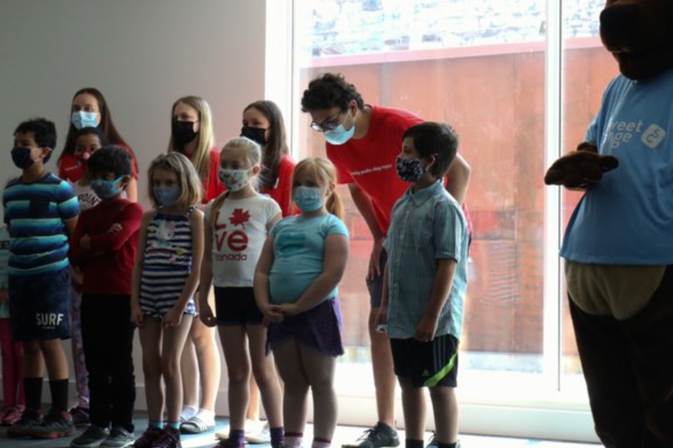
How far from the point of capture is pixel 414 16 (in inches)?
232

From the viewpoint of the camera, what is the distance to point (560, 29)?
218 inches

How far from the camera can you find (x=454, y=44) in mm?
5802

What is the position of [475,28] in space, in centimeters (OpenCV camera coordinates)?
(67, -95, 577)

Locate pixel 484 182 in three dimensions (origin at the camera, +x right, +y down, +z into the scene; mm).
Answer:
(704, -197, 5699)

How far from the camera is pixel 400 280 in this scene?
13.1ft

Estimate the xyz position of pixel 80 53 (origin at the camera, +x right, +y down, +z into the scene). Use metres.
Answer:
(-1.40, -0.94, 6.54)

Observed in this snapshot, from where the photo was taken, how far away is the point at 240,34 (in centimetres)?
610

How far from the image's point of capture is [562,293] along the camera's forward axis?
5.50 metres

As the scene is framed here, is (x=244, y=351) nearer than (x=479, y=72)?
Yes

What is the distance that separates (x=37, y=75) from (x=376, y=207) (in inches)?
111

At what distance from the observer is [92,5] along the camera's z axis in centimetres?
653

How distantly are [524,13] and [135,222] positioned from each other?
2.13 metres

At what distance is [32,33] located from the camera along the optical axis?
6.70 meters

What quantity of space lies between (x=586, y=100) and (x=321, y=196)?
177 cm

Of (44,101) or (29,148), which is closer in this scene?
(29,148)

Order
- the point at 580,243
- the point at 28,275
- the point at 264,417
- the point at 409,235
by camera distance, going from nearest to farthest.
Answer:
1. the point at 580,243
2. the point at 409,235
3. the point at 28,275
4. the point at 264,417

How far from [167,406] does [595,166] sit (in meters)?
2.09

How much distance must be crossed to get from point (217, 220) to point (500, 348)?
5.87 ft

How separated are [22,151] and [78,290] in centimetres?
68

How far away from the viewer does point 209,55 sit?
6.18 meters

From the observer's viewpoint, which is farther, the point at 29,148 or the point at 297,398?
the point at 29,148

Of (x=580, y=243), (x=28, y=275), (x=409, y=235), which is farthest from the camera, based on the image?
(x=28, y=275)
